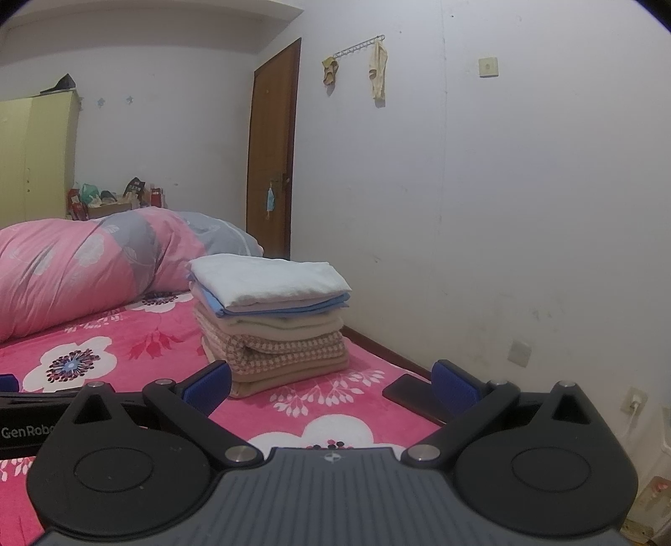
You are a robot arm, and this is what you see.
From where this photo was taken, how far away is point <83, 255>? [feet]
about 2.1 ft
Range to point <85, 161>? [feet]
about 6.0 ft
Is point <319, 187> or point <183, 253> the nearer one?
point <183, 253>
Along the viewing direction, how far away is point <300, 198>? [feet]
about 6.5 ft
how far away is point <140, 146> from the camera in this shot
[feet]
about 6.8 ft
